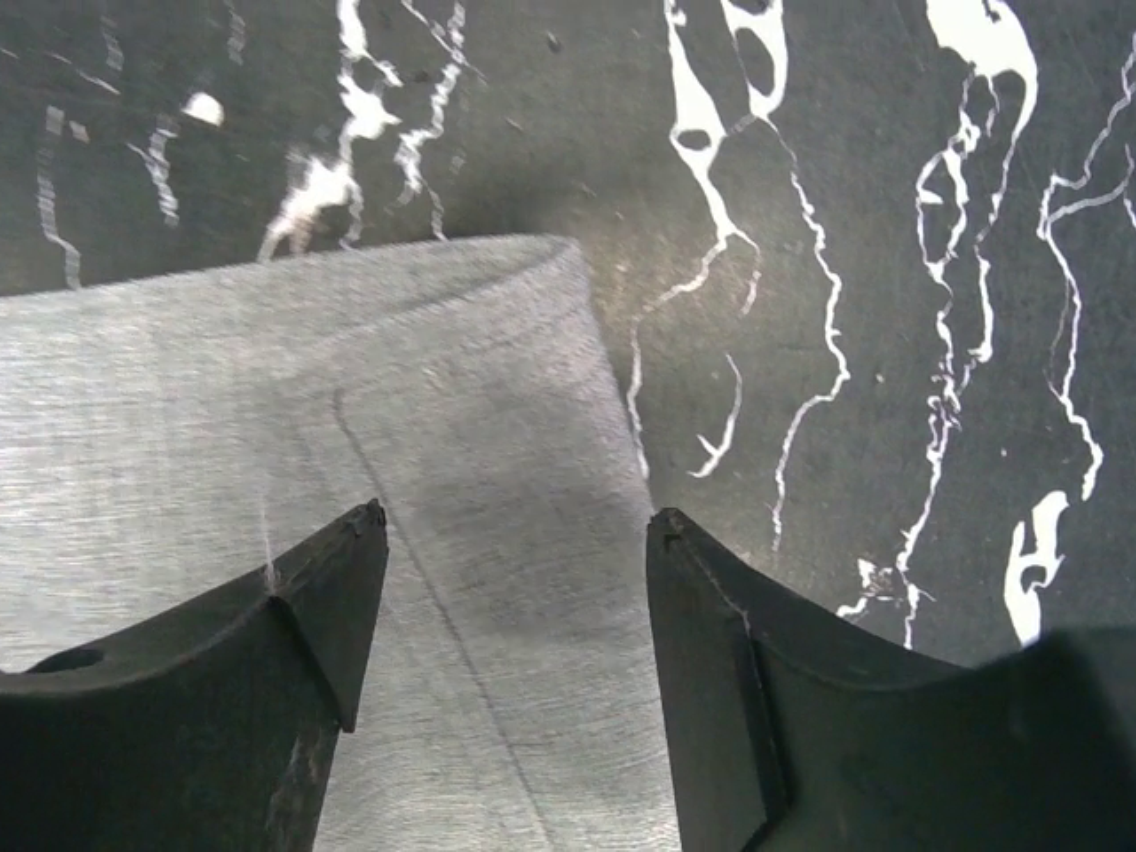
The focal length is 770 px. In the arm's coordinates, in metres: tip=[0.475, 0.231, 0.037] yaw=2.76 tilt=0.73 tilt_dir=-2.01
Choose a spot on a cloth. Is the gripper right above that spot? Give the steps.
Cloth: pixel (70, 448)
Spot straight below the gripper: (508, 504)
Error right in the image ≈ -0.091 m
Error up in the image ≈ 0.014 m
Image right, in the arm's axes = (cos(yaw), sin(yaw)) = (cos(2.76), sin(2.76)) = (-0.928, 0.372)
Image up, in the arm's axes = (-sin(yaw), cos(yaw)) = (-0.372, -0.928)
Move = error right * image right + error up * image up = -0.091 * (-0.928, 0.372) + 0.014 * (-0.372, -0.928) = (0.079, -0.047) m
Goal = tip + move = (0.475, 0.231) + (0.079, -0.047) = (0.554, 0.184) m
Distance to move = sqrt(0.079^2 + (-0.047)^2) = 0.092 m
Lined up (within 0.02 m)? 0.092 >= 0.02, so no
